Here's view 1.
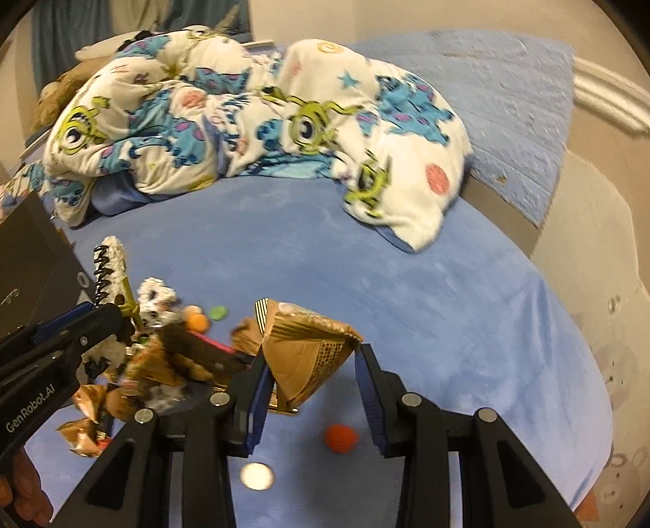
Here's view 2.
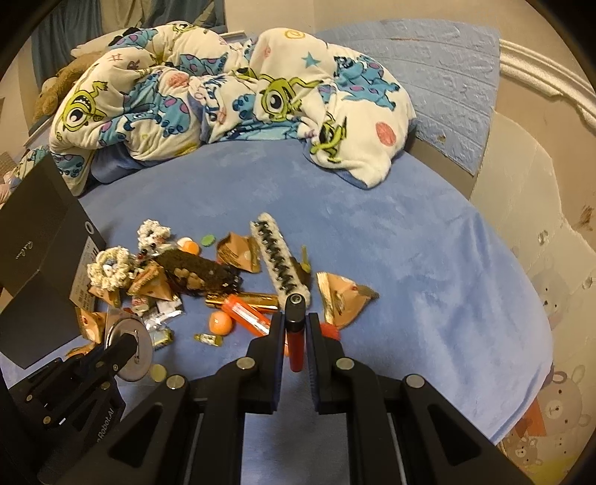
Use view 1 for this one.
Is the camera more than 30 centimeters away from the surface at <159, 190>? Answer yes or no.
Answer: yes
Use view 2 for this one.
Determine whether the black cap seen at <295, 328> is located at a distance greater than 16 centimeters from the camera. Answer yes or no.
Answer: no
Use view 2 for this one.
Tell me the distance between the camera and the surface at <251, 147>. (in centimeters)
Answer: Roughly 52.7 centimeters from the viewpoint.
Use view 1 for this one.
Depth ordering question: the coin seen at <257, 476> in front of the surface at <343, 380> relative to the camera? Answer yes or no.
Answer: yes
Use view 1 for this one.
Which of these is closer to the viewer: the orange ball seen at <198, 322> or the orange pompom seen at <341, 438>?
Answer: The orange pompom is closer.
